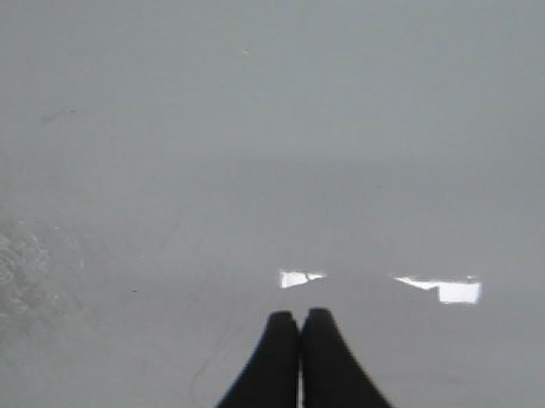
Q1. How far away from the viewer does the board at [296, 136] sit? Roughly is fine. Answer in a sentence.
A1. Its depth is about 31 centimeters.

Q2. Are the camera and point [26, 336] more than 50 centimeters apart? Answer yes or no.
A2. No

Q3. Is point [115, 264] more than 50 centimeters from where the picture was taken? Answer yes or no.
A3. No

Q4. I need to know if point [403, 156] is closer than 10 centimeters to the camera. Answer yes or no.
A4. No

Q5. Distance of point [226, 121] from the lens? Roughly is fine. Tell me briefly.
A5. Roughly 31 centimeters from the viewpoint.

